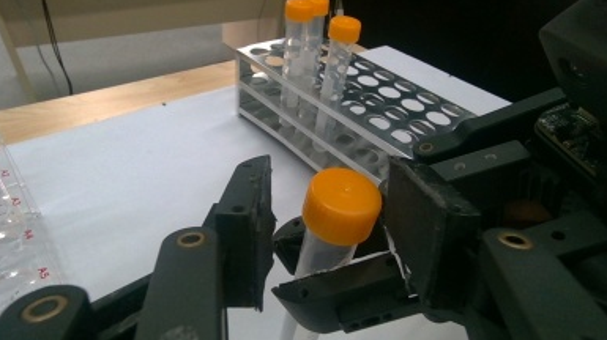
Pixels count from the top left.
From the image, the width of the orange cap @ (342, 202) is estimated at 2.0 centimeters.
